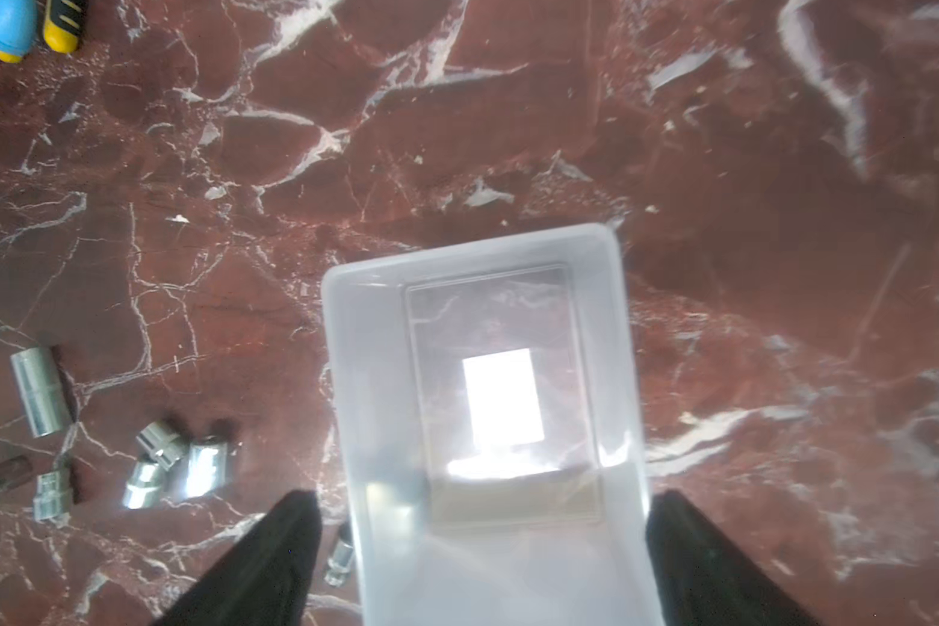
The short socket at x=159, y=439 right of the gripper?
nope
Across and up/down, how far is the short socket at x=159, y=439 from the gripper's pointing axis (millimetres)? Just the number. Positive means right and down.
[-181, 88]
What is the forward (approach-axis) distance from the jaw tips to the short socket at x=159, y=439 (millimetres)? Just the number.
103
